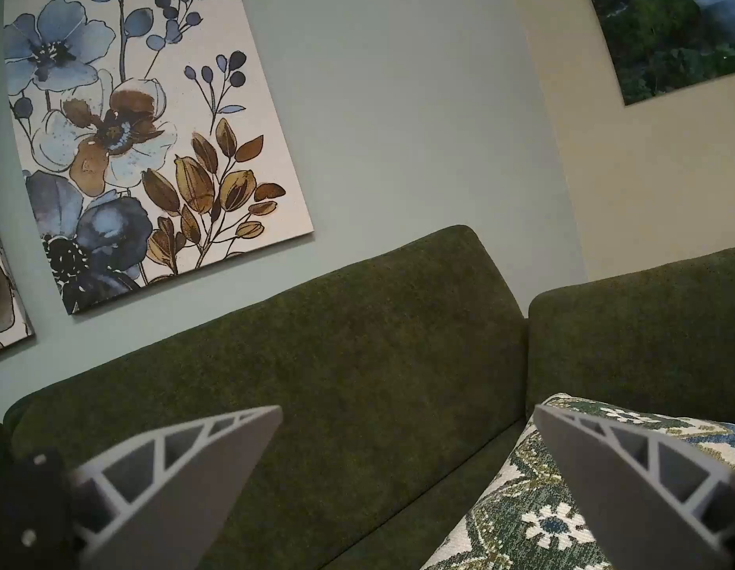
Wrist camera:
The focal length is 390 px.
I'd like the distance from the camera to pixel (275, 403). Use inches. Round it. Roughly 24 inches
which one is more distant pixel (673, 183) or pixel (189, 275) Pixel (673, 183)
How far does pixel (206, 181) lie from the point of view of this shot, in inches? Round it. Roughly 37 inches
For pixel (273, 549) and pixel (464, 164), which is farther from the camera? Pixel (464, 164)
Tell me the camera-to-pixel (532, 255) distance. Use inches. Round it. Roughly 59 inches
